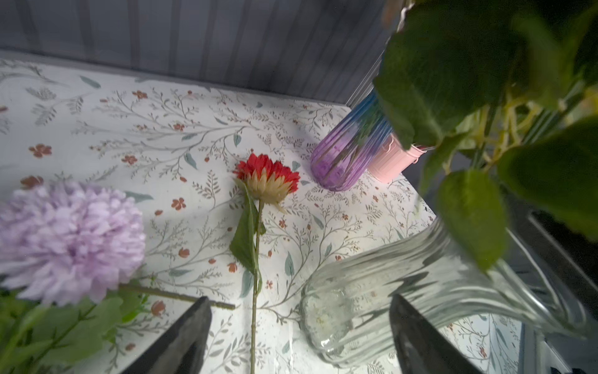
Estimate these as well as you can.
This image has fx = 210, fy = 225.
Trading the positions of the lilac bloom near (69, 239) and the purple-blue vase near (346, 155), which of them, the lilac bloom near (69, 239) or the purple-blue vase near (346, 155), moves to the left?
Options: the purple-blue vase | the lilac bloom
Answer: the purple-blue vase
After exchanging the positions of the lilac bloom near (69, 239) and the red daisy near (267, 176), would the camera see the red daisy near (267, 176) as the nearer of the two?
Options: no | yes
Answer: yes
Would a block dropped immediately to the image-right of the purple-blue vase near (346, 155) crowd the space between the purple-blue vase near (346, 155) and the lilac bloom near (69, 239)?
Options: yes | no
Answer: no
